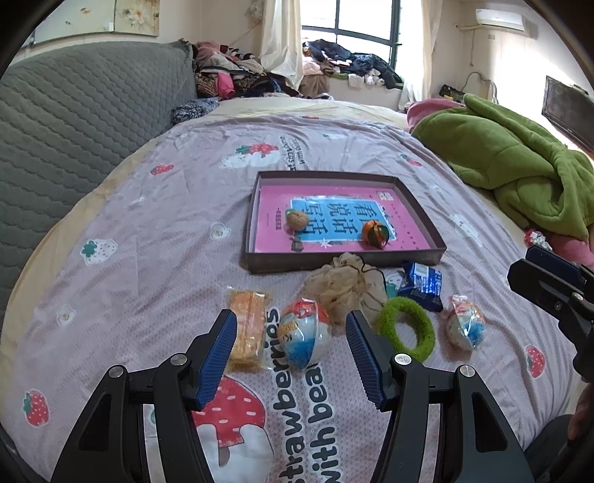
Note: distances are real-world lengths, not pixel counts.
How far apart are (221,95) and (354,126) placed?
3.868 ft

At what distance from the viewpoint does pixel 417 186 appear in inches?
18.98

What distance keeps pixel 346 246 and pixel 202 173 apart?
14.36 inches

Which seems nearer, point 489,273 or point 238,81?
point 489,273

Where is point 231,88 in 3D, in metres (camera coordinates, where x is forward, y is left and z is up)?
(1.337, 0.461, 1.238)

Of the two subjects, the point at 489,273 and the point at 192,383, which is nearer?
the point at 192,383

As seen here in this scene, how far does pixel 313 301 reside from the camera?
212 millimetres

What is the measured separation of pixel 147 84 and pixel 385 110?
1437mm

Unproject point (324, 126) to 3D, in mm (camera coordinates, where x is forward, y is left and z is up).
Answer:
(752, -116, 478)

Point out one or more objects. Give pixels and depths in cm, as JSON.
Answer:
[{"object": "walnut", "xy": [297, 220], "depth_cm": 33.7}, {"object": "bed", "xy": [148, 237], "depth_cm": 32.3}, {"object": "plastic toy egg", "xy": [304, 339], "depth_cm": 19.0}, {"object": "shallow box", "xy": [343, 243], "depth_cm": 33.5}, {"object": "small orange", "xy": [375, 232], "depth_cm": 31.0}, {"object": "orange wafer packet", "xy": [248, 331], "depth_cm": 21.3}]

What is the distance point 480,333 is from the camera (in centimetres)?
17.7

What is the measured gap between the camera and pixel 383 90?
213.8 cm

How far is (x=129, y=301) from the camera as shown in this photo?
0.240m

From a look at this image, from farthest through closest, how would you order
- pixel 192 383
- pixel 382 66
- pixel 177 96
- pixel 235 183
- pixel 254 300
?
1. pixel 382 66
2. pixel 177 96
3. pixel 235 183
4. pixel 254 300
5. pixel 192 383

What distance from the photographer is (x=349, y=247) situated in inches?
12.98

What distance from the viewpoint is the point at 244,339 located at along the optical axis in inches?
8.13

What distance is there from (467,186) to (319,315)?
0.675 metres

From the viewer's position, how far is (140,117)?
0.706 m
